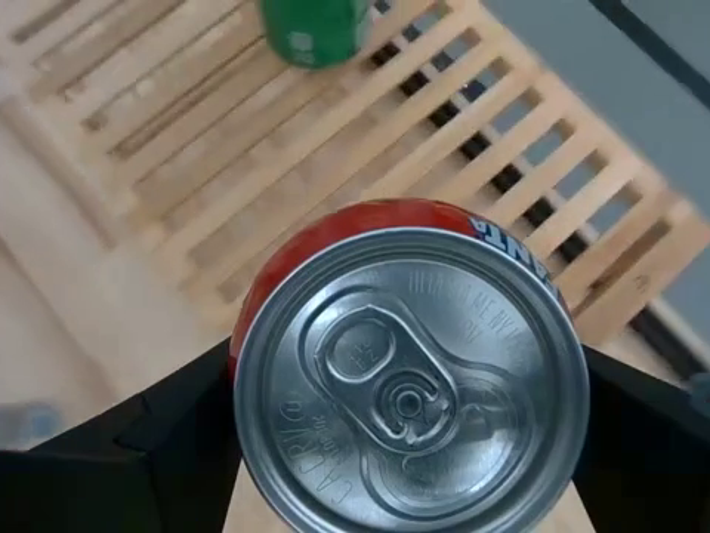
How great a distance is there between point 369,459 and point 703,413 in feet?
0.158

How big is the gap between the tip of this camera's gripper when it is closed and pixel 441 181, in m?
0.195

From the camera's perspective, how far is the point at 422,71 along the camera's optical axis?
299 mm

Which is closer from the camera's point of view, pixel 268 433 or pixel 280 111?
pixel 268 433

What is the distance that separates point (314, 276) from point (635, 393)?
0.053m

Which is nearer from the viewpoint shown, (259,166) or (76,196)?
(259,166)

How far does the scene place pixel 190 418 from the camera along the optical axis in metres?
0.072

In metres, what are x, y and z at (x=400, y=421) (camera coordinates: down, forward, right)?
(0.023, 0.072, 0.007)

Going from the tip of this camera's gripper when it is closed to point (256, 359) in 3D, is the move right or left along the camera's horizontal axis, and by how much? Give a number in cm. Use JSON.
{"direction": "left", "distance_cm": 2.7}

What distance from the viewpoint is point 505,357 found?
0.074 metres

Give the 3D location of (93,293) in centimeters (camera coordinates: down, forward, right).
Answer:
(2.5, 44.2, -23.9)

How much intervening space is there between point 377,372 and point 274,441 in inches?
0.79

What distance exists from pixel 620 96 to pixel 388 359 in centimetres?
156.6

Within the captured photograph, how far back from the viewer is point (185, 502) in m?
0.071

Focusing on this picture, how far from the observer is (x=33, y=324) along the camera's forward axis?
438 millimetres

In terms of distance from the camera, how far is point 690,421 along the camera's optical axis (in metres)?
0.065

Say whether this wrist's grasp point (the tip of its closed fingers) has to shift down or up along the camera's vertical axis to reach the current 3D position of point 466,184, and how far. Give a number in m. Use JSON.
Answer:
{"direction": "up", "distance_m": 0.067}

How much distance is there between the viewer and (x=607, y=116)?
134.4 centimetres

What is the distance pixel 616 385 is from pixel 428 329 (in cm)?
3.3

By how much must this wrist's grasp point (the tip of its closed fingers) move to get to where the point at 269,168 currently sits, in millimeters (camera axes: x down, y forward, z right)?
(-77, 174, -61)

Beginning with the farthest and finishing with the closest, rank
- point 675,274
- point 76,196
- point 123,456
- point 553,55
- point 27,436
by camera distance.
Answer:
point 553,55, point 76,196, point 27,436, point 675,274, point 123,456

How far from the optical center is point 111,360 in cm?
43.0

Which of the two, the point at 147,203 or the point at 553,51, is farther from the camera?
the point at 553,51

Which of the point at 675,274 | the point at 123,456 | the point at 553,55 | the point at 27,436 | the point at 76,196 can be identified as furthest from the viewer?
the point at 553,55

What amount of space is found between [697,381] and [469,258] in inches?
17.47

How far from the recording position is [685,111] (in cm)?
134.7

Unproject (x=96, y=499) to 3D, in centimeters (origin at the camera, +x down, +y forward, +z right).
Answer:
(2.5, 5.1, -2.7)
